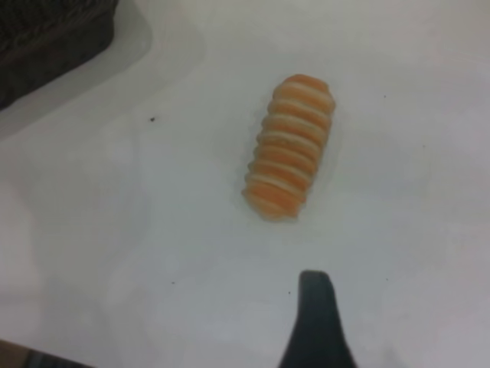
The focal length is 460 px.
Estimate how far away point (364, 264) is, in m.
0.420
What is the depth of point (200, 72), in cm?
50.3
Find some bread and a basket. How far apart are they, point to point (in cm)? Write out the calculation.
Bread: pixel (289, 146), depth ≈ 41.8 cm
Basket: pixel (53, 39), depth ≈ 45.2 cm
Difference in the image plane ≈ 24.8 cm
Depth difference = 45.2 − 41.8 = 3.4 cm
Distance = √(difference in the image plane² + depth difference²) = √(24.8² + 3.4²) = 25.0 cm
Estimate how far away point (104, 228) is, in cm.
45.0
